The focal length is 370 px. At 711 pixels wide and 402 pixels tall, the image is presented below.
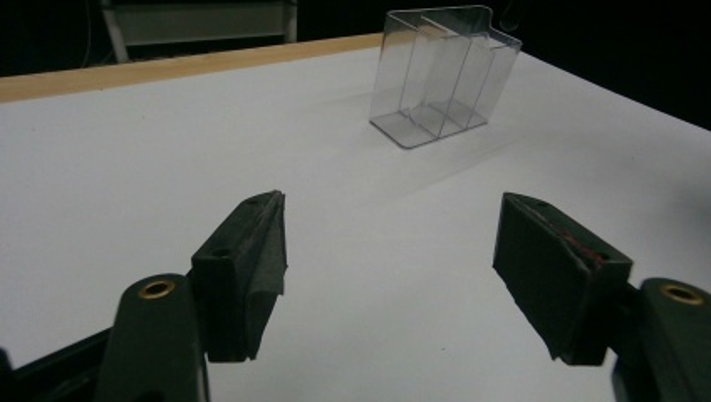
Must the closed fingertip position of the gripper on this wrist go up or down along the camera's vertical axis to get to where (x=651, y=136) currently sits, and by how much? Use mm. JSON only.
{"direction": "up", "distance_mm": 107}

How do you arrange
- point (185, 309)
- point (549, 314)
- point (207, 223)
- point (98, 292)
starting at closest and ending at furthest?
point (185, 309) → point (549, 314) → point (98, 292) → point (207, 223)

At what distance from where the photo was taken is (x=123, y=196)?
0.296m

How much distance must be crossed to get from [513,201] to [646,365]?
45 mm

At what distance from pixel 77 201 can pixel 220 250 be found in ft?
0.865

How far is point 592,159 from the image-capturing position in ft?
1.568

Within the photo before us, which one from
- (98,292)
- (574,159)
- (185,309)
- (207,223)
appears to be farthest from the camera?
(574,159)

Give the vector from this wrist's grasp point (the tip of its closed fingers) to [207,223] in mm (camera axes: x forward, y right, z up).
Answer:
(199, -137, -12)

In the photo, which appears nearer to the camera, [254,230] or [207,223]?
[254,230]

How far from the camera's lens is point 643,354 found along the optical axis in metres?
0.066

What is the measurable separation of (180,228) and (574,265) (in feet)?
0.971

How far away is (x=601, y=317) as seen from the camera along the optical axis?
0.248ft

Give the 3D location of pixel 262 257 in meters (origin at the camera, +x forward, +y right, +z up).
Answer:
(0.081, -0.021, -0.012)

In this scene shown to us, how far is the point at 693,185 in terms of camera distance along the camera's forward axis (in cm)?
46.5

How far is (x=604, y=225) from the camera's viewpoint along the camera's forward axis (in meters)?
0.386

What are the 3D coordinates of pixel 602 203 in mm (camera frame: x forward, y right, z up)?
(412, 282, -2)

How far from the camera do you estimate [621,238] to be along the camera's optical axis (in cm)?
37.4

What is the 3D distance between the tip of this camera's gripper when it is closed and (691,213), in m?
0.489

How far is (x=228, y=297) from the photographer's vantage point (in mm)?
69

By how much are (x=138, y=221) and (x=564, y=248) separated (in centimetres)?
29.6

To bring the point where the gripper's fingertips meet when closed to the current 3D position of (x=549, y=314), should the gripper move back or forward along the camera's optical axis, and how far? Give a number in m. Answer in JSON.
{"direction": "back", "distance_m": 0.029}

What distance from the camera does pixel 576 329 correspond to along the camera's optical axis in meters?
0.077

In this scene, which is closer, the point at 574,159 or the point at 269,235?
the point at 269,235

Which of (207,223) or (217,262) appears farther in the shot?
(207,223)

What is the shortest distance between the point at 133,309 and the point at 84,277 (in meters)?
0.205

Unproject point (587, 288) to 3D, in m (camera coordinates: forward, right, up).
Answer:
(0.073, 0.047, -0.018)

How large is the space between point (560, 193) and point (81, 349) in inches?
17.86
